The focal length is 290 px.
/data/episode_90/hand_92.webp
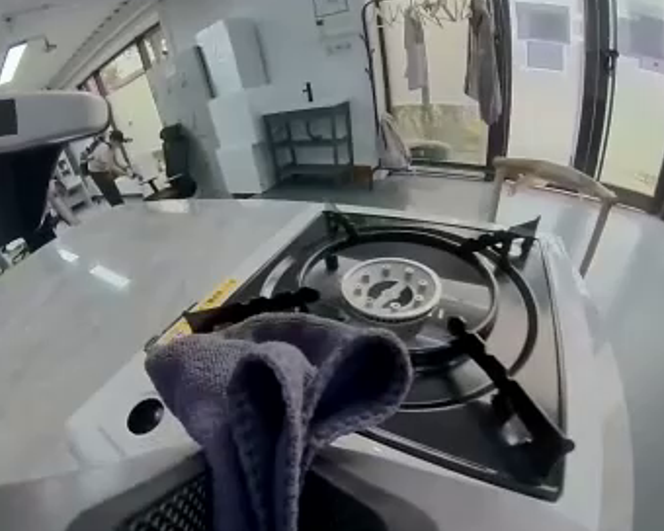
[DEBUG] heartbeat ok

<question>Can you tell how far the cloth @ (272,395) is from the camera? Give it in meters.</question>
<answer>0.08</answer>
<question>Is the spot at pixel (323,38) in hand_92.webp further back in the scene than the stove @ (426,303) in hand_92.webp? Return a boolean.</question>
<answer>true</answer>
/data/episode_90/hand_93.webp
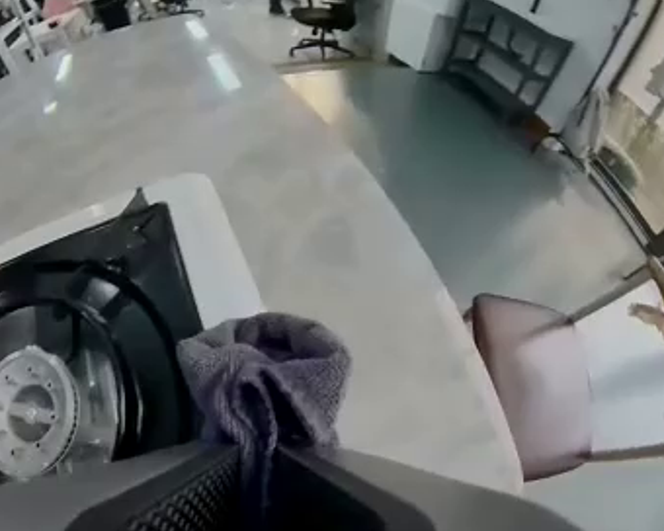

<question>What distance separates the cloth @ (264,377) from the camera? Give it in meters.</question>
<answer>0.08</answer>
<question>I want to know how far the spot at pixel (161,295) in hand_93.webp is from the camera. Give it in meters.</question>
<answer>0.13</answer>
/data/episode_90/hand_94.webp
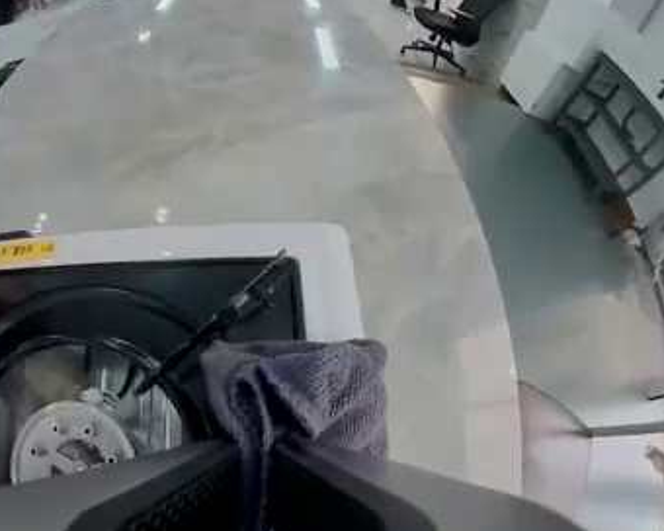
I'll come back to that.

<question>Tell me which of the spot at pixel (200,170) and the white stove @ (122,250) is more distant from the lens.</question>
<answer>spot at pixel (200,170)</answer>
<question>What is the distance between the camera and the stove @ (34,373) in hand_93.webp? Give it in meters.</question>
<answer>0.10</answer>
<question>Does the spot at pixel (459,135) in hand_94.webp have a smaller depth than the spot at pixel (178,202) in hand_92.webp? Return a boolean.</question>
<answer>false</answer>
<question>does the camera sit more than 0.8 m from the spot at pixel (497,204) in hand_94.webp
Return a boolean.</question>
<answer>true</answer>
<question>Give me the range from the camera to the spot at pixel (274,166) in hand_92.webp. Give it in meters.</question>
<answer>2.81</answer>
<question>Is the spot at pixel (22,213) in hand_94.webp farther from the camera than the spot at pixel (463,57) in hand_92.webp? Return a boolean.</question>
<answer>false</answer>
